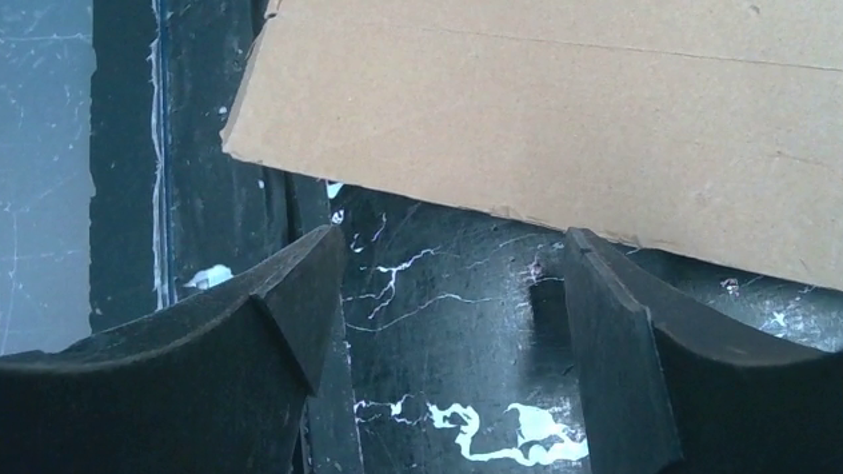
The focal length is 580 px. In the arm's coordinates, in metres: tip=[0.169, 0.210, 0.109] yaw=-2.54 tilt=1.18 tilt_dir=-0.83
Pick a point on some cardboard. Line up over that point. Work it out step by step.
Cardboard: at (684, 48)
Where the gripper would land: (536, 275)
Gap right in the picture ≈ 0.065 m
Gap up in the picture ≈ 0.059 m
Picture right, in the arm's axes = (cos(yaw), sin(yaw)) = (cos(-2.54), sin(-2.54)) = (-0.824, -0.566)
Picture up, in the arm's axes = (-sin(yaw), cos(yaw)) = (0.566, -0.824)
Move = gap right × picture right + gap up × picture up = 0.065 × (-0.824, -0.566) + 0.059 × (0.566, -0.824) = (-0.020, -0.085) m
Goal = tip + move = (0.169, 0.210) + (-0.020, -0.085) = (0.149, 0.125) m
Distance to move = √((-0.020)² + (-0.085)²) = 0.087 m
Lined up to begin with (within 0.02 m)? 0.087 ≥ 0.02, so no
